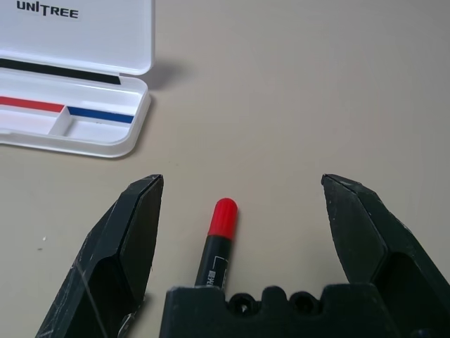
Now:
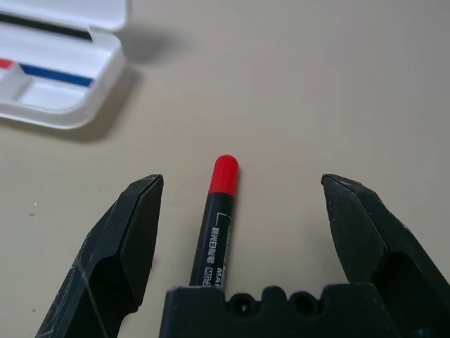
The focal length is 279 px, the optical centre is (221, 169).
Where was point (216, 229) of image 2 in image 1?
[213, 273]
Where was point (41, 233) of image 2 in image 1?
[49, 268]
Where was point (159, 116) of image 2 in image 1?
[166, 156]
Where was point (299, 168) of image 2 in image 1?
[295, 212]
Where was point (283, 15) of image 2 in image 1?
[287, 60]
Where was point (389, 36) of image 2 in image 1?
[387, 82]
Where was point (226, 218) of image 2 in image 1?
[222, 261]
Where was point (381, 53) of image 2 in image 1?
[379, 98]
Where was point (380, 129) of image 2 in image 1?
[376, 175]
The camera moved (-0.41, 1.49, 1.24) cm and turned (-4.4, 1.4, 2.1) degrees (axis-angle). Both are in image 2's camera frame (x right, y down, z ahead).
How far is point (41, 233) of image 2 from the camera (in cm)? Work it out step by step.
In image 1: (49, 268)
Lens distortion: small
With the camera's turn undone = (49, 268) rotated by (4.4, -1.4, -2.1) degrees = (47, 252)
Parallax in y = 252 - 233 = 19 px
Pixels from centre = 252 - 169 = 83 px
Depth = (focal length * move down - pixels from centre * move ahead) / parallax = (279 * 1.49 - 83 * 1.24) / 19 = (415.71 - 102.92) / 19 = 312.79 / 19 = 16.5 cm
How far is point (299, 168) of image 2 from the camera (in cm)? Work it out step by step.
In image 1: (295, 212)
Lens distortion: small
With the camera's turn undone = (295, 212) rotated by (4.4, -1.4, -2.1) degrees = (288, 188)
Parallax in y = 188 - 168 = 20 px
Pixels from centre = 188 - 169 = 19 px
Depth = (focal length * move down - pixels from centre * move ahead) / parallax = (279 * 1.49 - 19 * 1.24) / 20 = (415.71 - 23.56) / 20 = 392.15 / 20 = 19.6 cm
